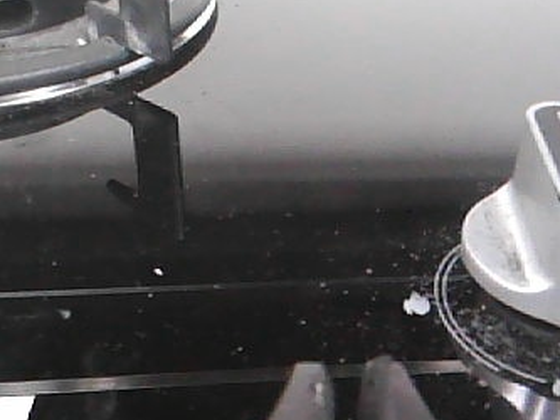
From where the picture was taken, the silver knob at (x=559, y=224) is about 6.5 inches away.
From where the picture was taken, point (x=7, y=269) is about 8.0 inches away.
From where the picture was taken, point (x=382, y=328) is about 7.3 inches away.
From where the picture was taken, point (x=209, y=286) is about 7.8 inches away.
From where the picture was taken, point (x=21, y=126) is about 10.0 inches away.
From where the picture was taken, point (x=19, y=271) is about 8.0 inches away.
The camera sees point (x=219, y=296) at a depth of 7.7 inches.
